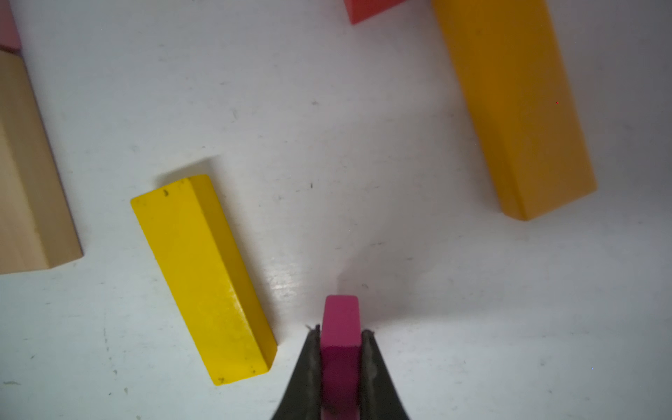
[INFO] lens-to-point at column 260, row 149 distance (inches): 4.1
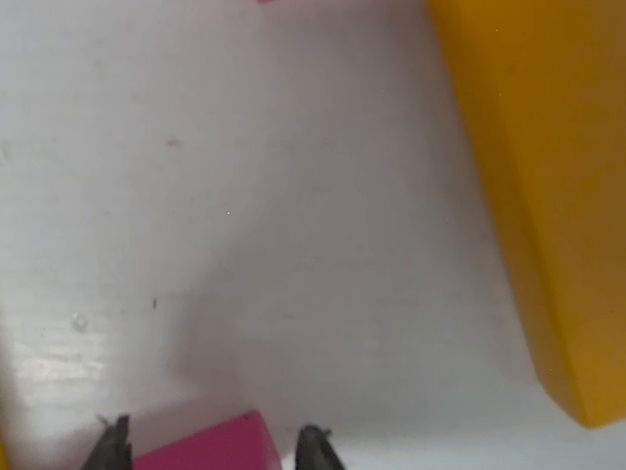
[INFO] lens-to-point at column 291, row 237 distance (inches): 4.4
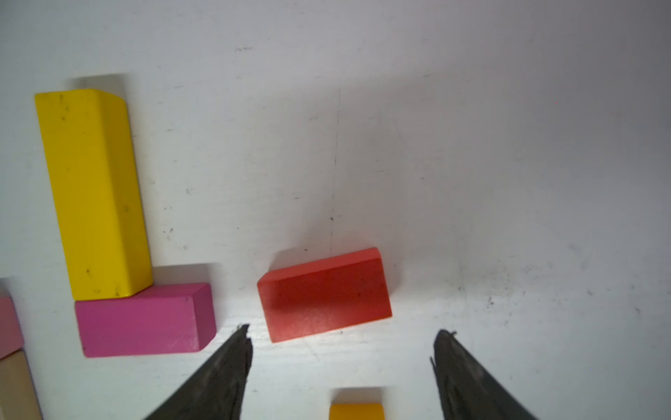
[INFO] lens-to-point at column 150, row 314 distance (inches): 4.5
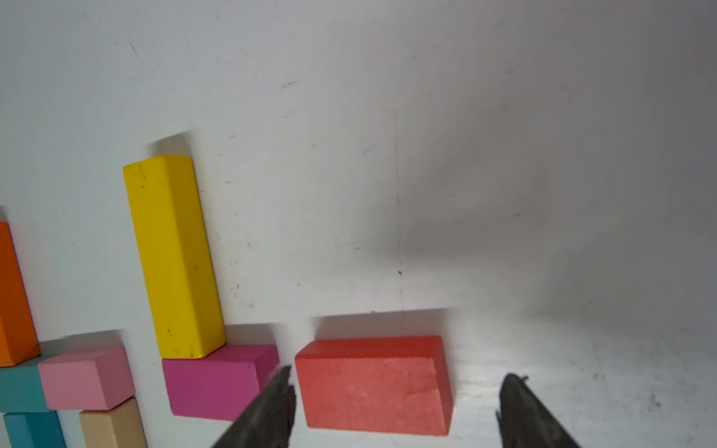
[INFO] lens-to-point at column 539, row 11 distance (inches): 3.9
